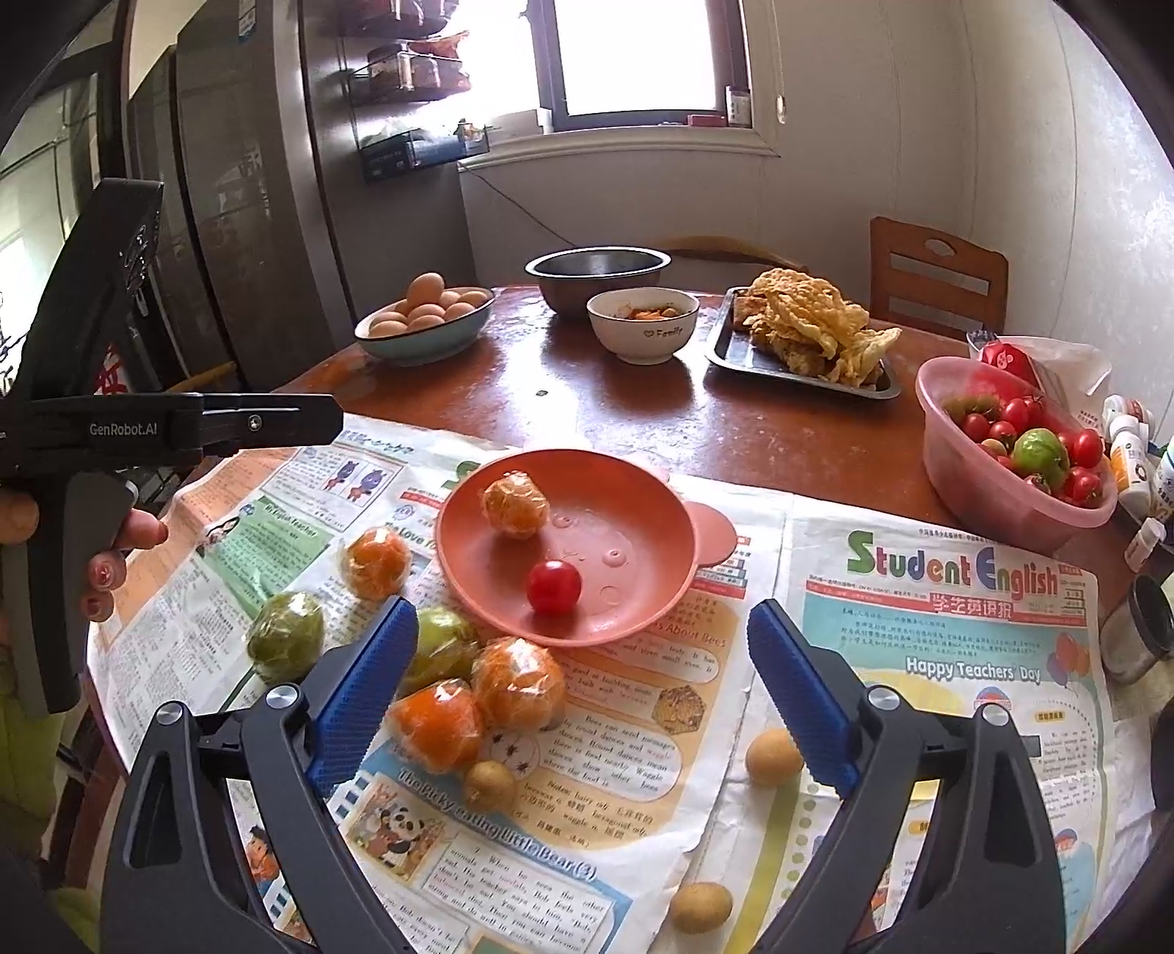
Prompt: An instruction says 'move ___ from the small tan round fruit at x=772, y=756 to reach the red cherry tomato at x=552, y=584' in the camera's view. Which word would make it wrong, left or right?
Options: left | right
Response: right

Prompt: If the robot must leave behind whichever item appears nearer the top of the photo, which of the small tan round fruit at x=772, y=756 or the red cherry tomato at x=552, y=584 does it take?
Options: the red cherry tomato | the small tan round fruit
Response: the small tan round fruit

Prompt: If the green fruit at x=283, y=641 were pushed directly toward the centre of the photo, which way would it move in the image, left or right?
Options: right | left
Response: right

Prompt: If a tool sweeps the green fruit at x=283, y=641 rightward in the camera image, does the green fruit at x=283, y=641 get closer to the small tan round fruit at x=772, y=756?
Options: no | yes
Response: yes

